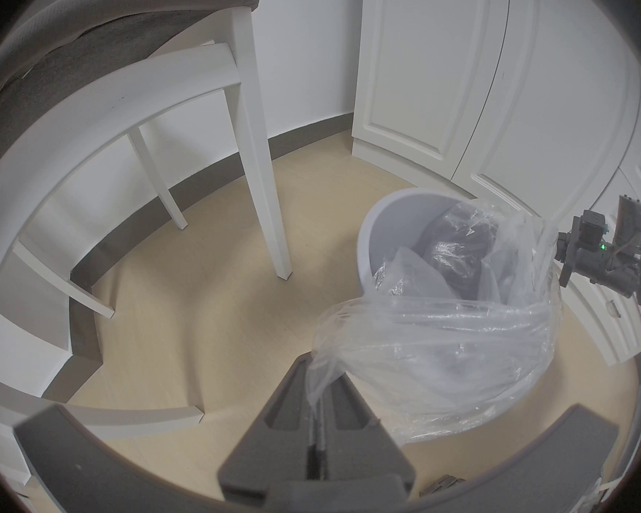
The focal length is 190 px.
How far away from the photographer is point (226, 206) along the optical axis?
53.2 cm

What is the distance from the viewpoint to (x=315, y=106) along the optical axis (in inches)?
27.79

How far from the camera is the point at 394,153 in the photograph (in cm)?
58.4

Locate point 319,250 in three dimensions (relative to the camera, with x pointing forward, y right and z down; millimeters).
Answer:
(450, -3, -15)

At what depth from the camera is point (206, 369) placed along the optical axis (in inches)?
11.30

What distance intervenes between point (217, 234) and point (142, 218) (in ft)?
0.851

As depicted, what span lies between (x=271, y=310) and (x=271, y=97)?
0.731m

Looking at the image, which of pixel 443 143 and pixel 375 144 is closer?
pixel 443 143

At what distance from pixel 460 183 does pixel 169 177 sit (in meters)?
0.900

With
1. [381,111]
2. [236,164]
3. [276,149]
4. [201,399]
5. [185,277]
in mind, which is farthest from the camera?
[276,149]

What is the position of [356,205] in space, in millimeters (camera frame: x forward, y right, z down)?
(543, 105, -149)

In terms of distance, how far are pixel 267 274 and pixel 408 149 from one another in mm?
578

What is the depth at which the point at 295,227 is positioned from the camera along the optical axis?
486 mm

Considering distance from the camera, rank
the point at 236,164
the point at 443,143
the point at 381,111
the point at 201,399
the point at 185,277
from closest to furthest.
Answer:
the point at 201,399
the point at 185,277
the point at 443,143
the point at 381,111
the point at 236,164

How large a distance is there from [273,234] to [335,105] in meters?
0.845

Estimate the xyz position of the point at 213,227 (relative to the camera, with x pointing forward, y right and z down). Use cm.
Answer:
(48.4, -29.8, -8.2)

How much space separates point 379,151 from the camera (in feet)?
2.059

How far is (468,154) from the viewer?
0.418 meters

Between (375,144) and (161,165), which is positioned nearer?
(161,165)

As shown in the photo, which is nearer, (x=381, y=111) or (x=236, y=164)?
(x=381, y=111)

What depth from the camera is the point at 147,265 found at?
40.5 cm

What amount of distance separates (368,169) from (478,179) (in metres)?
0.378

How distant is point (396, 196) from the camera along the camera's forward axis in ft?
0.640
